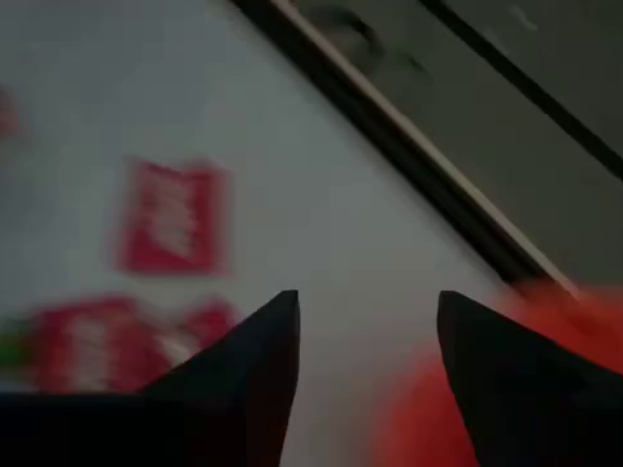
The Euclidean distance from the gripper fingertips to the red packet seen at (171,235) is 9.4 inches.
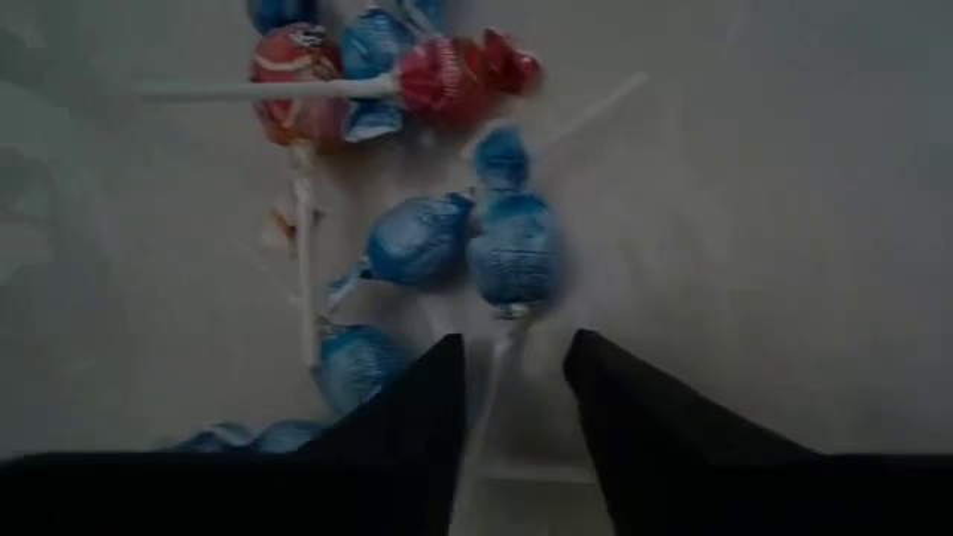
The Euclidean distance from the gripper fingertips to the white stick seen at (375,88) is 2.8 inches.
